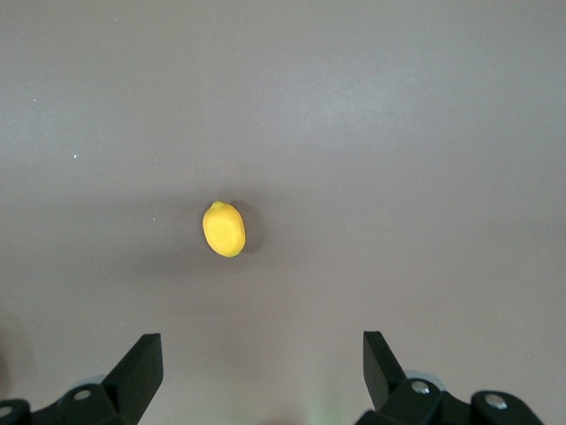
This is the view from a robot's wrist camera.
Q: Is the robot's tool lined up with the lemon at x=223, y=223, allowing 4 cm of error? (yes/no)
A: no
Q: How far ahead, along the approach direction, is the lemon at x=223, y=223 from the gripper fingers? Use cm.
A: Roughly 36.0 cm.
